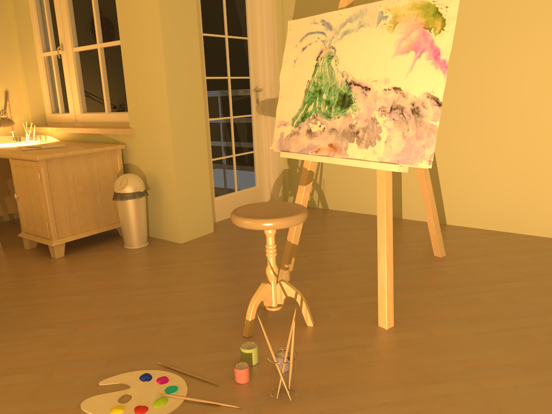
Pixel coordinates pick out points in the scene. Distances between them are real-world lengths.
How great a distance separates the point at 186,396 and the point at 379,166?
4.00ft

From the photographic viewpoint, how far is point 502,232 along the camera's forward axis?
348 centimetres

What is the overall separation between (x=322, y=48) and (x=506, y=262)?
5.55 ft

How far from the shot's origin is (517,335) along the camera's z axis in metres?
2.06

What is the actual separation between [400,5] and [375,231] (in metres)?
1.90

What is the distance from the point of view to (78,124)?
4.28 metres

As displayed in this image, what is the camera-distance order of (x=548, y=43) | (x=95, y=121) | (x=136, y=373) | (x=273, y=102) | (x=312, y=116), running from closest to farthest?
(x=136, y=373)
(x=312, y=116)
(x=548, y=43)
(x=95, y=121)
(x=273, y=102)

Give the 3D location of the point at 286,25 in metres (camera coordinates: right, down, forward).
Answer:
(0.09, -1.60, 4.22)

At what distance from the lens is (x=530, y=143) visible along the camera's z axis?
3.25 metres

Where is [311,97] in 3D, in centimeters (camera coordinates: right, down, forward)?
(19, -57, 247)

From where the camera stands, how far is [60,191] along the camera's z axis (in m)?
3.31

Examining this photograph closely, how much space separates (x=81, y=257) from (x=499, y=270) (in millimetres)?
2696

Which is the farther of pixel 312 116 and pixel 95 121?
pixel 95 121

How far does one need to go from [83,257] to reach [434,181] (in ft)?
8.71

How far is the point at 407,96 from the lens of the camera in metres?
2.01

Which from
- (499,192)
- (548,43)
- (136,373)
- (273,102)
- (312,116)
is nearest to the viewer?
(136,373)

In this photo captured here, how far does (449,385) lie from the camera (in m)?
1.74

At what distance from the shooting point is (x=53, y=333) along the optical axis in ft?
7.39

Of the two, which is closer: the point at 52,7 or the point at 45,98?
the point at 52,7

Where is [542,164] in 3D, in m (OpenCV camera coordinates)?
(1.81, -0.29, 3.24)

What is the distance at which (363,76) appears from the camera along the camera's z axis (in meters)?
2.21

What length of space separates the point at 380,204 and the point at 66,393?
58.9 inches
